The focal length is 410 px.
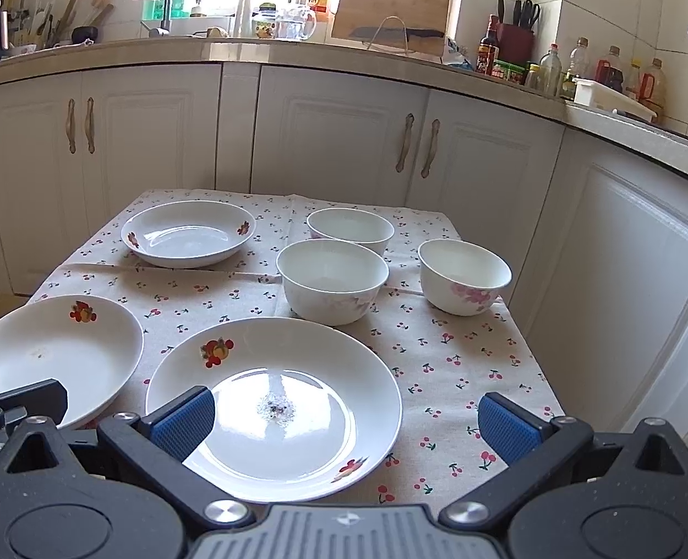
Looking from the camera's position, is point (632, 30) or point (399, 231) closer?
point (399, 231)

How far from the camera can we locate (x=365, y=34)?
1086 mm

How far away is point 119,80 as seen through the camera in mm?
761

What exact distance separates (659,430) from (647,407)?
69.2 cm

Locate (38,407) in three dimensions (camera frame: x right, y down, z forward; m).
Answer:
(-0.112, 0.045, 0.114)

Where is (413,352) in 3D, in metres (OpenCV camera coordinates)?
(0.064, 0.067, 0.375)

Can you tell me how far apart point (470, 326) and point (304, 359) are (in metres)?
0.192

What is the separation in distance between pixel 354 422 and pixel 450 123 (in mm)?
779

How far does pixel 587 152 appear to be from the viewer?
789 millimetres

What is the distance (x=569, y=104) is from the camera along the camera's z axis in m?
0.780

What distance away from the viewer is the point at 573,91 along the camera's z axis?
3.132 ft

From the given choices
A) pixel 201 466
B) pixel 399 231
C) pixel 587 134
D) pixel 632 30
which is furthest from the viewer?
pixel 632 30

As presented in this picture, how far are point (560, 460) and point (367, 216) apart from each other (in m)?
0.485

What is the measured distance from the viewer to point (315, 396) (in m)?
0.303

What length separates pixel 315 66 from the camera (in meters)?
0.762

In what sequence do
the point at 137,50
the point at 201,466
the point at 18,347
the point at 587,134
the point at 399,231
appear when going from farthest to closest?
the point at 587,134
the point at 137,50
the point at 399,231
the point at 18,347
the point at 201,466

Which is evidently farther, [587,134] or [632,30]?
[632,30]

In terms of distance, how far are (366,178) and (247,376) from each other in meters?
0.704

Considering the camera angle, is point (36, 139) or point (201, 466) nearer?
point (201, 466)

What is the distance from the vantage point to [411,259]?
0.541m

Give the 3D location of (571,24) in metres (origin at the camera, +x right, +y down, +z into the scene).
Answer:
(0.679, -0.782, 0.923)

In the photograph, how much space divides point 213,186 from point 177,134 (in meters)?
0.155

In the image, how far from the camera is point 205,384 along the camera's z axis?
0.974 feet
